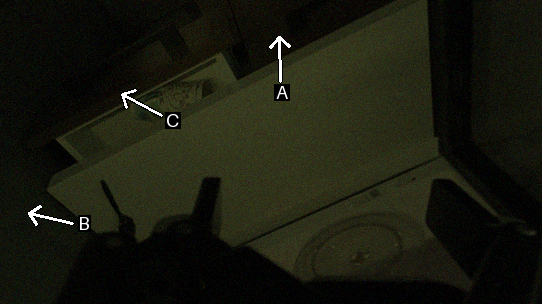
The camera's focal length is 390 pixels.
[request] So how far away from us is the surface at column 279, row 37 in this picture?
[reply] 66.6 cm
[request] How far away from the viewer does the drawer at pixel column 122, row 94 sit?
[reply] 61.7 cm
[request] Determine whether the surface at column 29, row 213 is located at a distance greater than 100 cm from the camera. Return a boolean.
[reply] false
